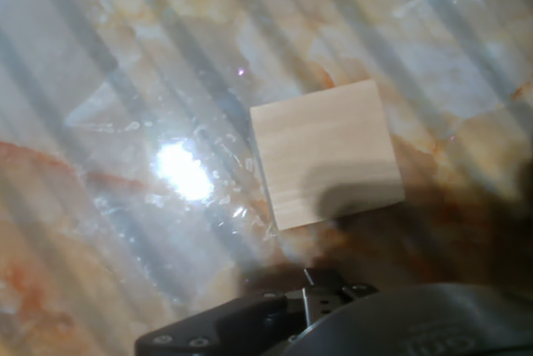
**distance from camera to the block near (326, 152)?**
216 mm

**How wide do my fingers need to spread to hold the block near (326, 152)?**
60 mm

